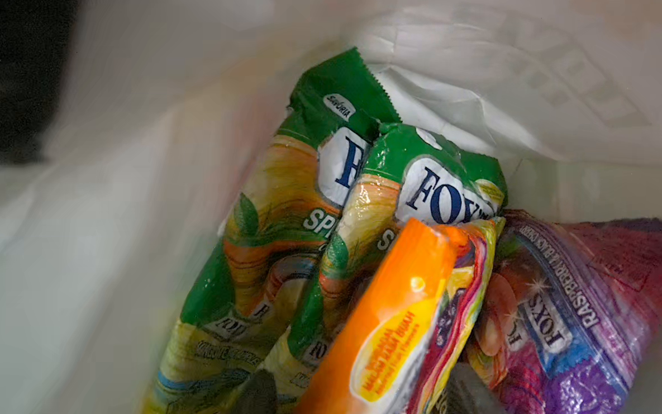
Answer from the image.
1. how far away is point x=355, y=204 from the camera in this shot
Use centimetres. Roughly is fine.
16 cm
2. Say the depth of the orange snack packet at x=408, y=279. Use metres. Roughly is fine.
0.10 m
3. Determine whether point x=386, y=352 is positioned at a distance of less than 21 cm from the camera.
yes
